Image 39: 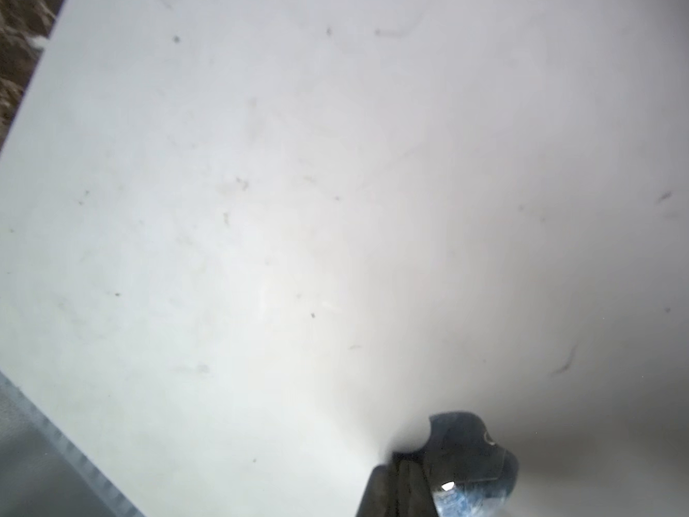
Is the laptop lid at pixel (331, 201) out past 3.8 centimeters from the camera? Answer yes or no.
Yes.

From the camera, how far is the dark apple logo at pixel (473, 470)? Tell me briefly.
9.7 centimeters or so.

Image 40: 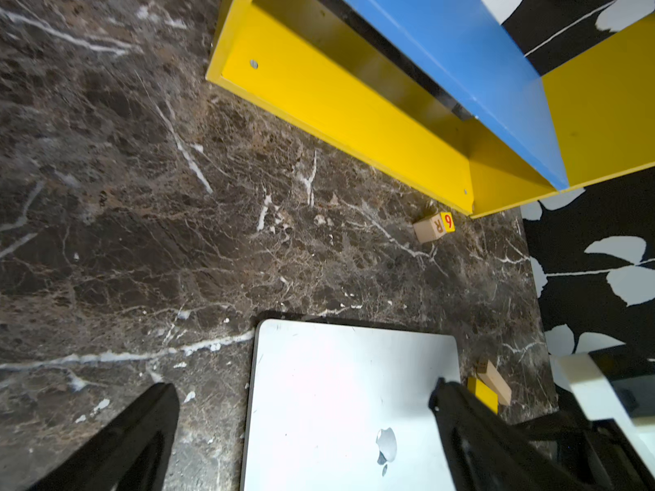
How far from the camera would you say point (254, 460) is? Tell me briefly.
Looks like 20.9 centimeters.

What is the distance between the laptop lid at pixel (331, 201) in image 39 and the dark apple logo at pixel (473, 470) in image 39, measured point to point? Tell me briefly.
About 8.4 centimeters apart.

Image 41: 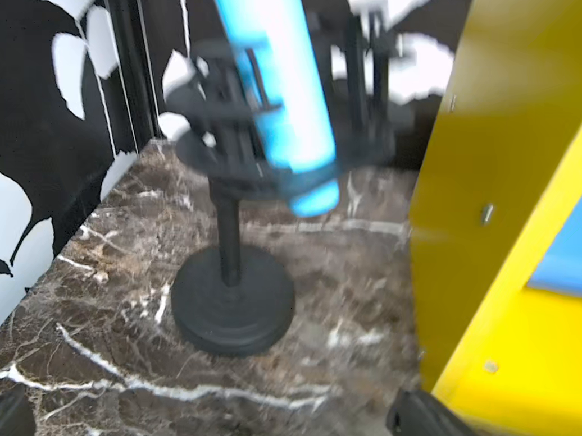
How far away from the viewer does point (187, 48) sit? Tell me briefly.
About 45.8 centimeters.

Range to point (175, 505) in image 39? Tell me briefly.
It's about 13.9 centimeters away.

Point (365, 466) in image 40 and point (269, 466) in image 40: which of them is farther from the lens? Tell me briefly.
Point (365, 466) in image 40 is further away.

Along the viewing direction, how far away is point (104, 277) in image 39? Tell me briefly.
I'd estimate 12.7 centimeters.

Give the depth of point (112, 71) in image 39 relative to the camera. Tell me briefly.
About 11.4 centimeters.

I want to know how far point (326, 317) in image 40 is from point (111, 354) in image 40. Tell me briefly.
About 18.5 centimeters, straight-line.

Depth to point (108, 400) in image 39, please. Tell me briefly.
It's 14.1 centimeters away.

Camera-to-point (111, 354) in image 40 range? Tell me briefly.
It's roughly 17.6 centimeters from the lens.

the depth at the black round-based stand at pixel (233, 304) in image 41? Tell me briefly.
The camera is 31.0 centimeters from the black round-based stand at pixel (233, 304) in image 41.

